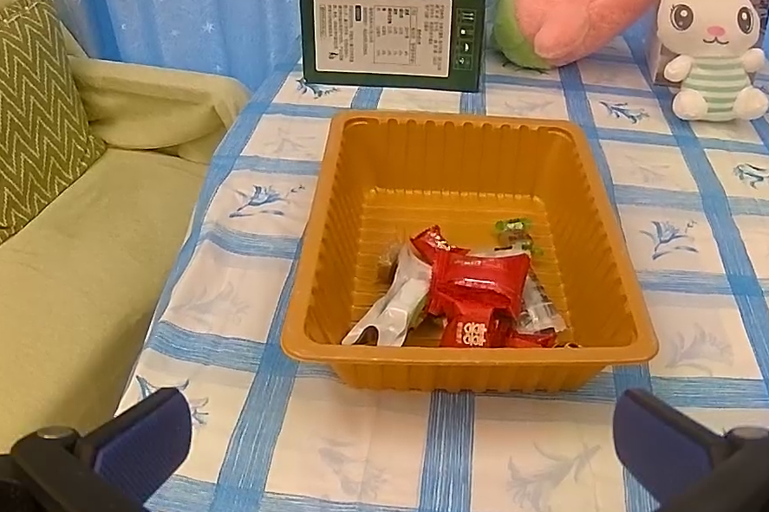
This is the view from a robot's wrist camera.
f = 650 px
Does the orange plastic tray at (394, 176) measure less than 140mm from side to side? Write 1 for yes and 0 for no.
0
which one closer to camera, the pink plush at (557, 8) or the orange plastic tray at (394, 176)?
orange plastic tray
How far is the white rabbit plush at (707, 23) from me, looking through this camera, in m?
0.625
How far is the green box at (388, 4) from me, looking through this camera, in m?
0.666
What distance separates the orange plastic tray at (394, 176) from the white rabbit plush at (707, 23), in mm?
390
